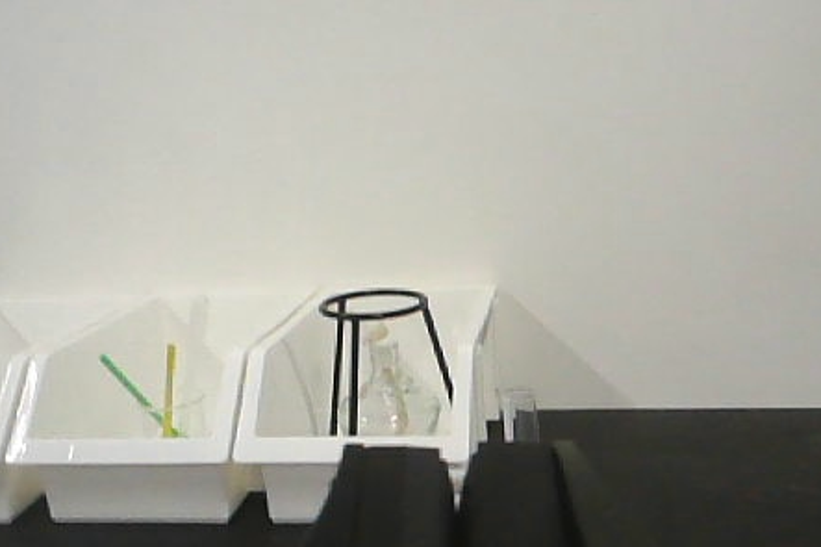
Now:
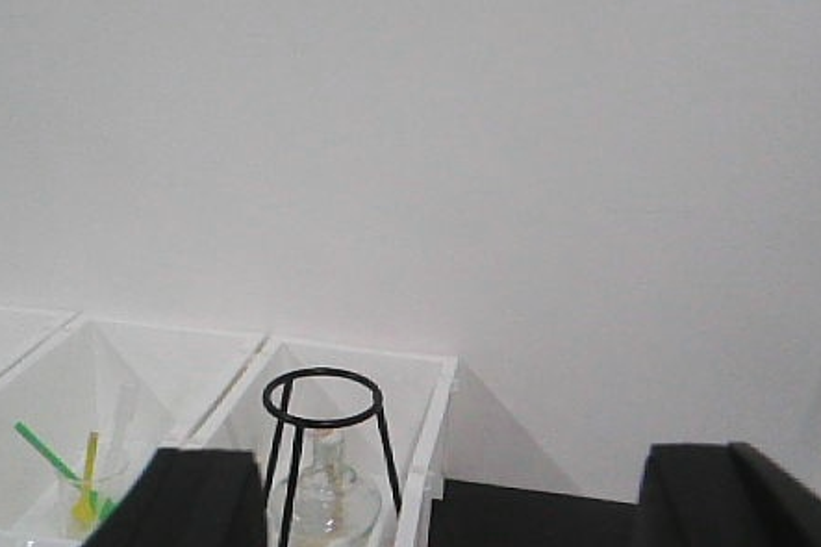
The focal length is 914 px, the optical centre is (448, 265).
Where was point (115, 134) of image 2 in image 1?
[166, 120]
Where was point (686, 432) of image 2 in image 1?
[724, 326]
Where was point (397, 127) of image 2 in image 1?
[413, 72]
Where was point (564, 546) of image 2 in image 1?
[621, 438]
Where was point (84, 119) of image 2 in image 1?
[137, 111]
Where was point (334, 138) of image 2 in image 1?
[358, 91]
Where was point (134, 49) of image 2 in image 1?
[175, 40]
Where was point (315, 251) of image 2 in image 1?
[353, 201]
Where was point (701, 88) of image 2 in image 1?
out of view
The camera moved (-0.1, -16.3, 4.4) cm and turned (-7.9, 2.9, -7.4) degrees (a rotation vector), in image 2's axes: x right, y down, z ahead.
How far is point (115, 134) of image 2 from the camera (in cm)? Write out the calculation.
Match in image 1: (166, 120)
Lens distortion: small
With the camera's turn undone = (166, 120) rotated by (7.9, -2.9, 7.4) degrees = (134, -57)
Parallax in y = -57 - 134 = -191 px
Pixels from centre = -57 - 265 = -322 px
Depth = (focal length · move down - pixels from centre · move ahead) / parallax = (914 · (-16.3) - (-322) · 4.4) / (-191) = (-14898.2 - (-1416.8)) / (-191) = -13481.4 / (-191) = 70.6 cm
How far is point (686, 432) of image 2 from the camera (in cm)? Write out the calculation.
Match in image 1: (724, 326)
Lens distortion: small
With the camera's turn undone = (724, 326) rotated by (7.9, -2.9, 7.4) degrees = (672, 232)
Parallax in y = 232 - 432 = -200 px
Pixels from centre = 232 - 265 = -33 px
Depth = (focal length · move down - pixels from centre · move ahead) / parallax = (914 · (-16.3) - (-33) · 4.4) / (-200) = (-14898.2 - (-145.2)) / (-200) = -14753 / (-200) = 73.8 cm
